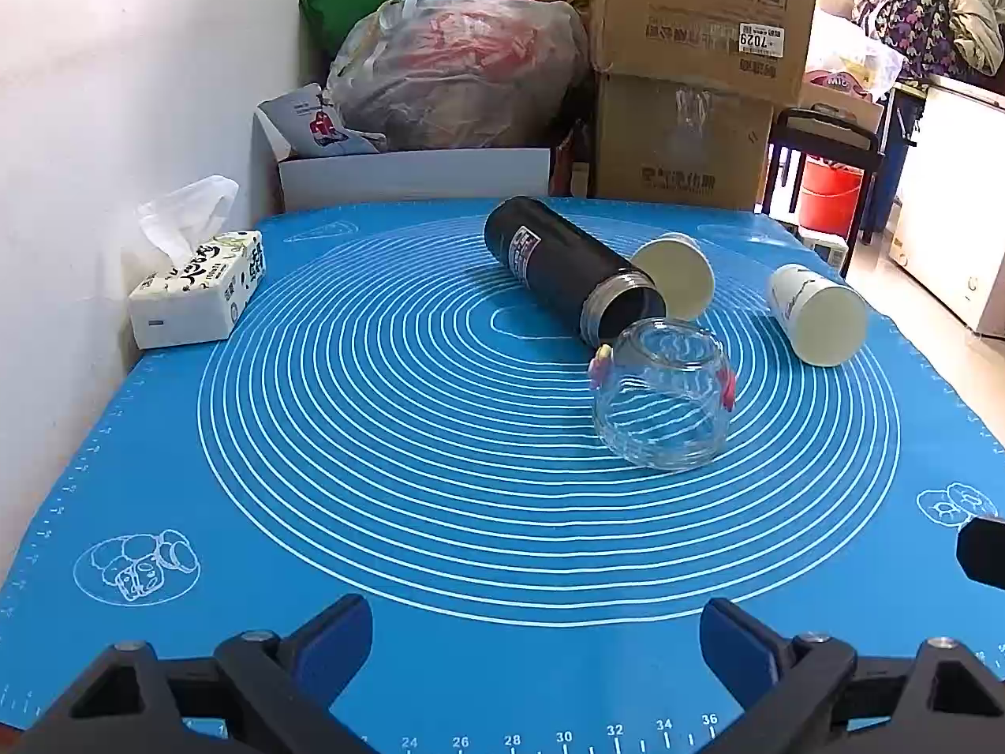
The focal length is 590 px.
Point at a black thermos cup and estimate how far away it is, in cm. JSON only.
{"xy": [578, 278], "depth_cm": 39.0}
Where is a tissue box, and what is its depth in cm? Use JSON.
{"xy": [192, 303], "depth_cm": 39.3}
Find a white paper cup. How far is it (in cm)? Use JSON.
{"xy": [823, 317], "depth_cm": 39.6}
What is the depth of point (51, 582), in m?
0.23
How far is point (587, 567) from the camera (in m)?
0.27
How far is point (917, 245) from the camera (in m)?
1.84
